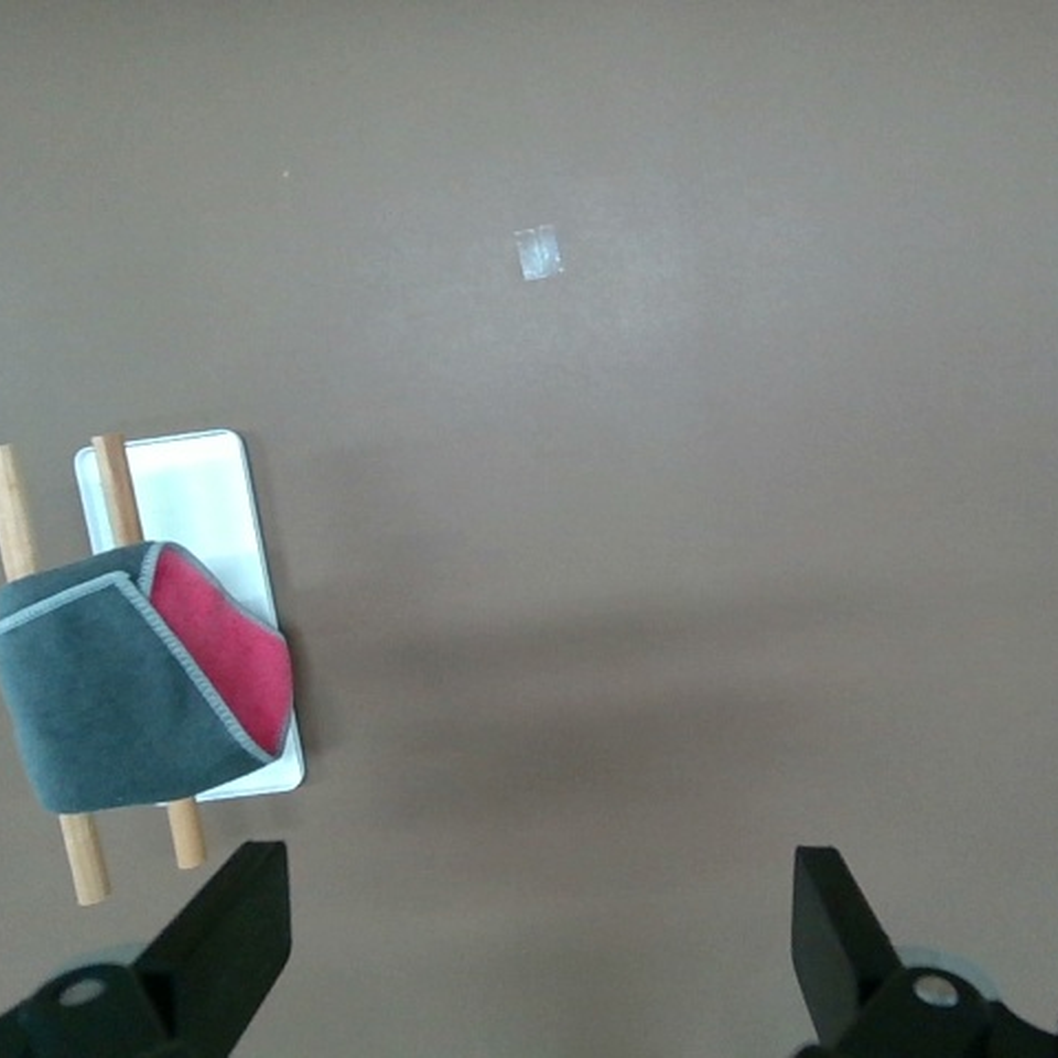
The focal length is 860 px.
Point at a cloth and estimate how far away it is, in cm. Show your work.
Position in the image: (148, 693)
Edge pixels: (107, 551), (183, 795)
Span in pixels = sqrt((183 - 107)**2 + (795 - 551)**2) = 256 px
Real span ~ 13.7 cm
Distance from the camera = focal length * real span / span in pixels = 860 * 13.7 / 256 = 46.0 cm
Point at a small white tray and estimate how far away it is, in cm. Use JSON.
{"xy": [188, 474], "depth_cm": 54.6}
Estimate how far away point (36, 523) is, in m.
0.554
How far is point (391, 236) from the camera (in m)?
0.532
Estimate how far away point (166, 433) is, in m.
0.547
